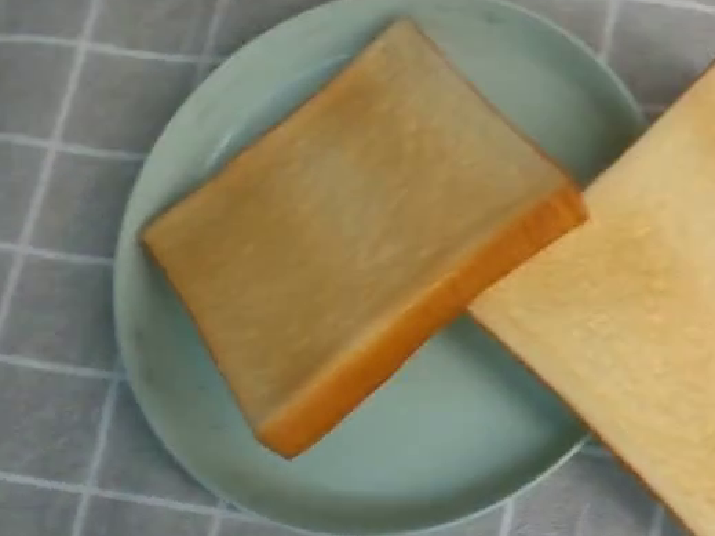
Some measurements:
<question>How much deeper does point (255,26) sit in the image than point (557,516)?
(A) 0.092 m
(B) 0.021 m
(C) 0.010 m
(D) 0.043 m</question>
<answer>A</answer>
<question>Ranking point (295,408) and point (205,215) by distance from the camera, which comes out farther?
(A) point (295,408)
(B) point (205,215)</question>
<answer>B</answer>
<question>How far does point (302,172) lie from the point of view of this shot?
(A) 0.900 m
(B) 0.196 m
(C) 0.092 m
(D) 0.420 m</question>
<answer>D</answer>
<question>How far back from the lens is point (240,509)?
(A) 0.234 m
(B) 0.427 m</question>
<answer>B</answer>
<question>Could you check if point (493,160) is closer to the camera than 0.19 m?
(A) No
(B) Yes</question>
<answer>A</answer>
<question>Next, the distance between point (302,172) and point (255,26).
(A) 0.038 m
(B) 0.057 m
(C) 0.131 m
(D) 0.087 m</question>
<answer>D</answer>
